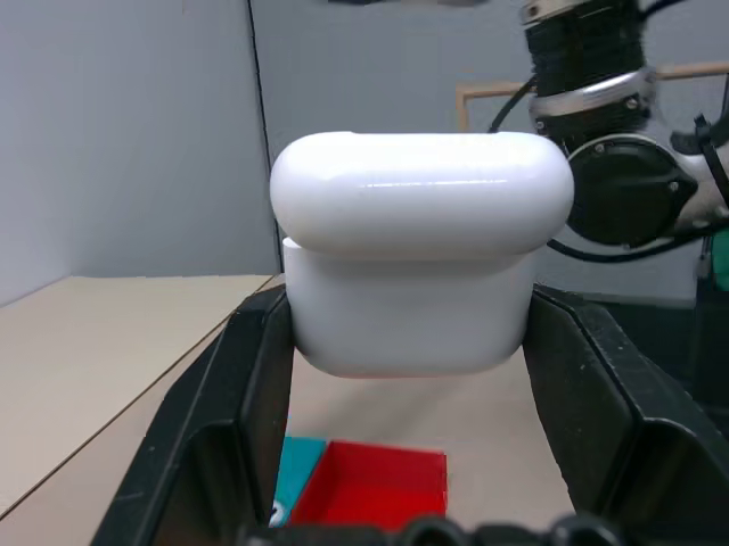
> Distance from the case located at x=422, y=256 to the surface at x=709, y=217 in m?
0.257 m
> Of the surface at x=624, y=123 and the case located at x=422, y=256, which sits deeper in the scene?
The surface at x=624, y=123
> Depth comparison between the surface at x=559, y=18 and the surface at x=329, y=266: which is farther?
The surface at x=559, y=18
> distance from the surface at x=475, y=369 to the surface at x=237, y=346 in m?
0.046 m
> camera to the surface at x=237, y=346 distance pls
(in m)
0.071 m
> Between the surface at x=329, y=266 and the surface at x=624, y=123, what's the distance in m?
0.237 m
